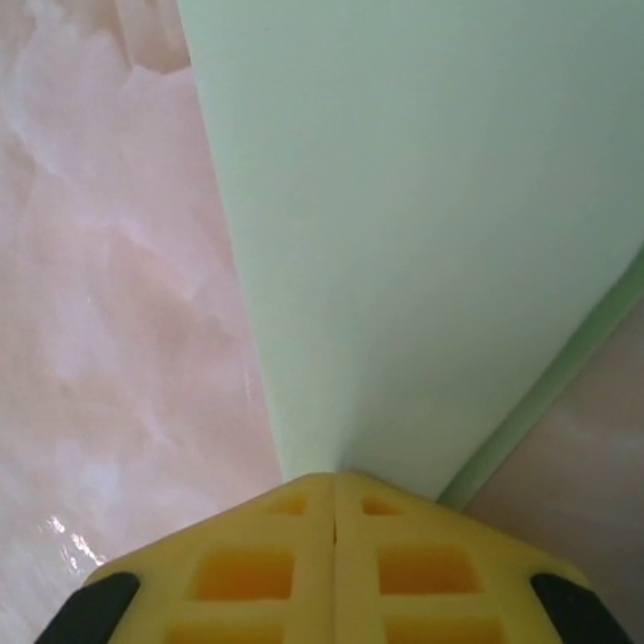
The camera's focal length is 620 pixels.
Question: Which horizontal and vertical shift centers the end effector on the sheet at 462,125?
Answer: It needs 1 inch right and 2 inches up.

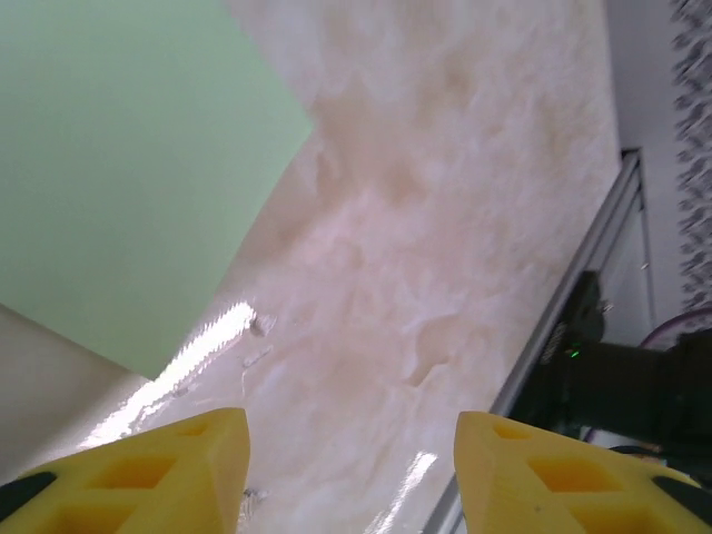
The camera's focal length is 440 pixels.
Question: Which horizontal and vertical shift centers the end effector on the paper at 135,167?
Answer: It needs 2 inches left and 2 inches up.

